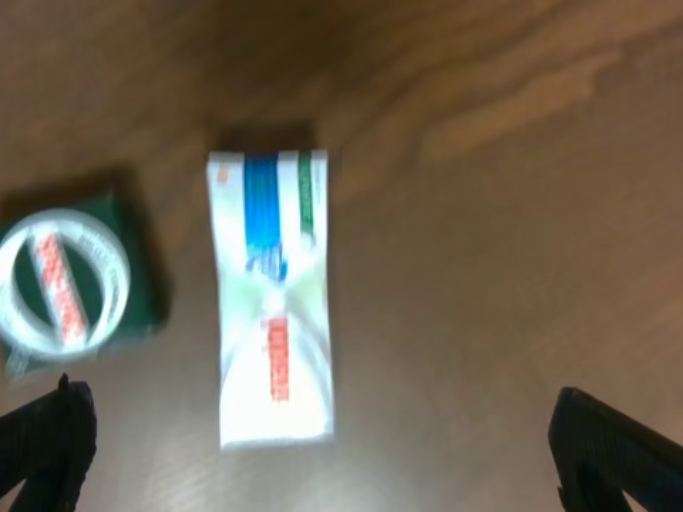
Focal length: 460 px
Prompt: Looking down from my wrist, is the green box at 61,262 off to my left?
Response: Yes

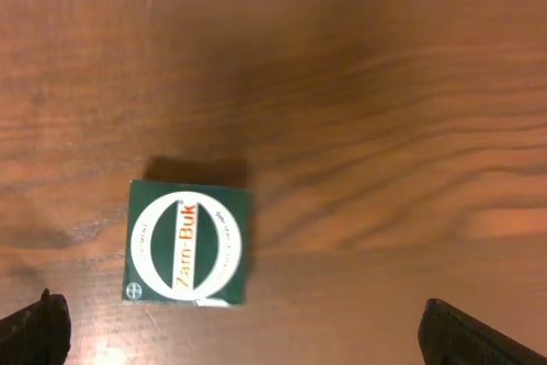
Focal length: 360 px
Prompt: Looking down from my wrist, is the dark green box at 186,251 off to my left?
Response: Yes

